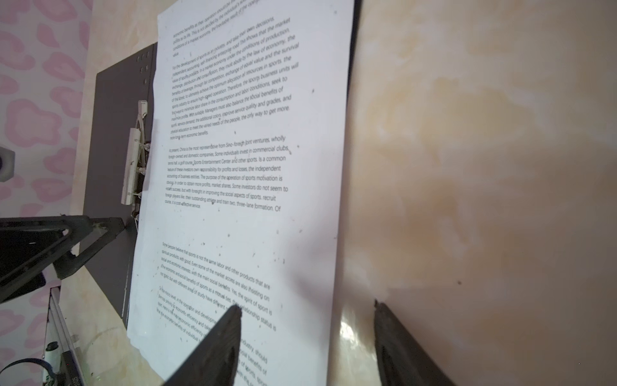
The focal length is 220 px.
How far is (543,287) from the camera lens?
0.226 ft

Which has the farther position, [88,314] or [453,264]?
[88,314]

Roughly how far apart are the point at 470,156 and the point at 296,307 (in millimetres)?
105

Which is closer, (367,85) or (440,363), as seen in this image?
(440,363)

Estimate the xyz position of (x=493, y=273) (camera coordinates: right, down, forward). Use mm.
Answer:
(66, 26, 76)

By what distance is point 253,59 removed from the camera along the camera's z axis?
0.147m

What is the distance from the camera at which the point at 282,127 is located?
12.9 cm

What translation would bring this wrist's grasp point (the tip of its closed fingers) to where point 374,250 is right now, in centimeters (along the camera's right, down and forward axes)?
(3.2, -2.6, 0.5)

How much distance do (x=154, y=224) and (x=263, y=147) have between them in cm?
15.6

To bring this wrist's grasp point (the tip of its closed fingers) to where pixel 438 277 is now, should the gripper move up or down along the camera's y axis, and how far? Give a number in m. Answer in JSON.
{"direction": "up", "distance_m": 0.020}

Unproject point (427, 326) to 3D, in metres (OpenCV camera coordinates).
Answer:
(0.048, 0.049, 0.086)

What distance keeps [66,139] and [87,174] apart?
221 millimetres

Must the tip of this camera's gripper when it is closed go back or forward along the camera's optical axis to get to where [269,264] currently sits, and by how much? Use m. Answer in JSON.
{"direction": "forward", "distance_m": 0.036}

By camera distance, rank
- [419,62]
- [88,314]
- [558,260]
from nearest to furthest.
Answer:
[558,260] < [419,62] < [88,314]

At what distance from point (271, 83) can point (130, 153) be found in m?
0.164

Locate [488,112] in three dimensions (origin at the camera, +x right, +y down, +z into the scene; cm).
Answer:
(6.6, -2.8, 7.9)

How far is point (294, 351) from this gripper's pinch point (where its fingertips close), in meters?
0.040

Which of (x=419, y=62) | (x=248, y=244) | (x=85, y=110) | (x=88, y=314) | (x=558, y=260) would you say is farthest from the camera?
(x=85, y=110)

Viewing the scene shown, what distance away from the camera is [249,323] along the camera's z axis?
138 mm

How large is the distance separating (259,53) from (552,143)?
0.152m

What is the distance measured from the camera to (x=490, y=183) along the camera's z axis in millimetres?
77

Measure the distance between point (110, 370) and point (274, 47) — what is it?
0.406 meters

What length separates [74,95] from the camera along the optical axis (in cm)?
49.1

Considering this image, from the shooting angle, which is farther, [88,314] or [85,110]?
[85,110]

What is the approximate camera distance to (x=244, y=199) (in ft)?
0.473

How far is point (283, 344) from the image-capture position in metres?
0.123

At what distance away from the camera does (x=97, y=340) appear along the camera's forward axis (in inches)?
12.32
